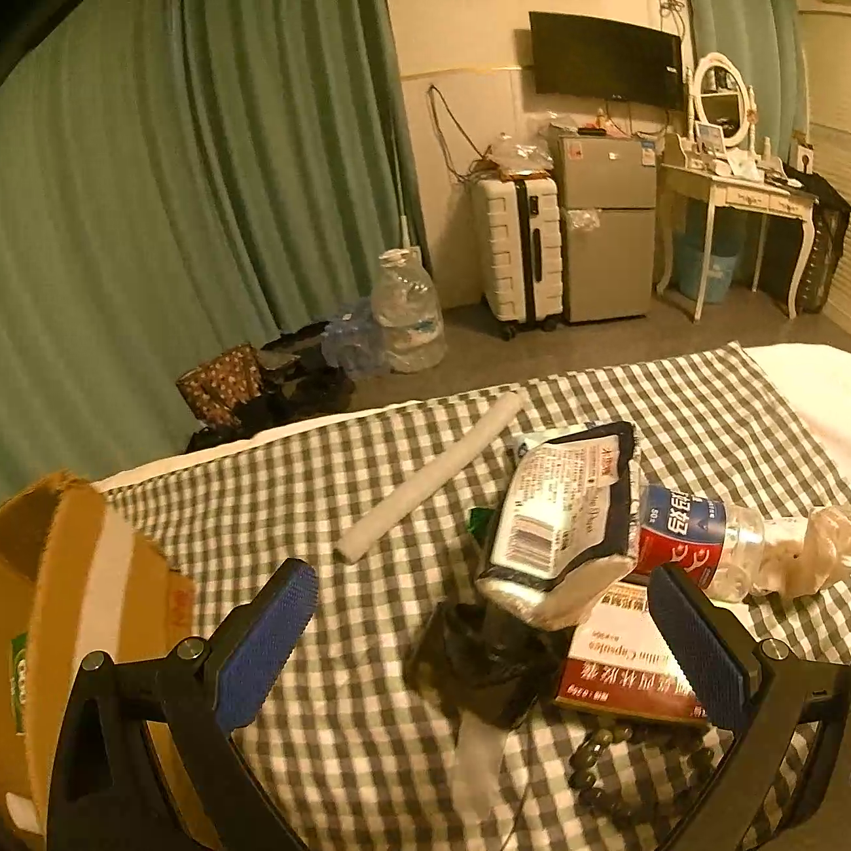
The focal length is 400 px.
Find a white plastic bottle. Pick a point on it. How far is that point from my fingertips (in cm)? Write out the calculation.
Where the fingertips would meet: at (480, 553), depth ≈ 13.1 cm
White plastic bottle: at (404, 300), depth ≈ 123.9 cm
Ahead = object depth − fingertip depth = 123.9 − 13.1 = 110.8 cm
Right of the fingertips ≈ -24.9 cm
Down from the fingertips ≈ -51.9 cm
Total distance = √(ahead² + right² + down²) = √(110.8² + (-24.9)² + (-51.9)²) = 124.9 cm
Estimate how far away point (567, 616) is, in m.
0.16
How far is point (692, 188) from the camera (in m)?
1.22
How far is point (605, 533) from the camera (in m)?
0.16
